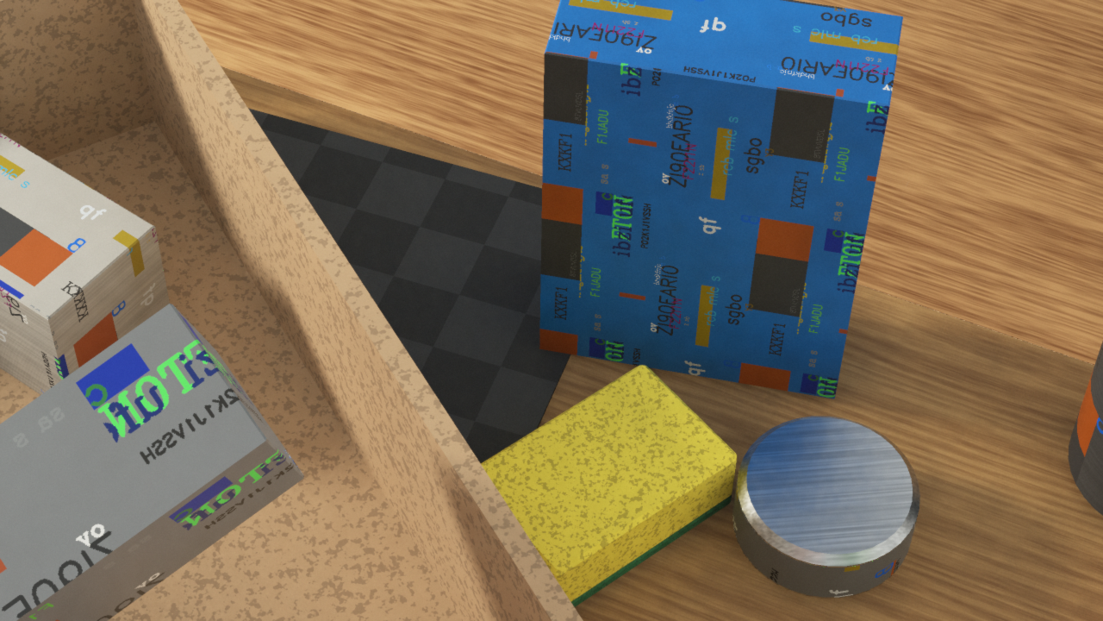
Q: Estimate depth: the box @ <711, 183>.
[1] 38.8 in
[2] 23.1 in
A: [1]
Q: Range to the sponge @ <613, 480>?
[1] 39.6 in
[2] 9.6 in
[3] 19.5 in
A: [1]
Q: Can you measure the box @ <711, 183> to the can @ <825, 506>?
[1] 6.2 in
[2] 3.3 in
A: [1]
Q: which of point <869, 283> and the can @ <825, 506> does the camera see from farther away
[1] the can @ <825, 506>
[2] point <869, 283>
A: [2]
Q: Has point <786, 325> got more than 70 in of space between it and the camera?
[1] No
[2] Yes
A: [1]
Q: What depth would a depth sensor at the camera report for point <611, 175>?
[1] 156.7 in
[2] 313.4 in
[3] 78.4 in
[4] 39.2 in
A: [4]
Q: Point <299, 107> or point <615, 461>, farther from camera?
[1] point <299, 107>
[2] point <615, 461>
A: [1]
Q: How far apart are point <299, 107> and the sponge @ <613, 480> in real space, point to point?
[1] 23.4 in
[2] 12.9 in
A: [2]
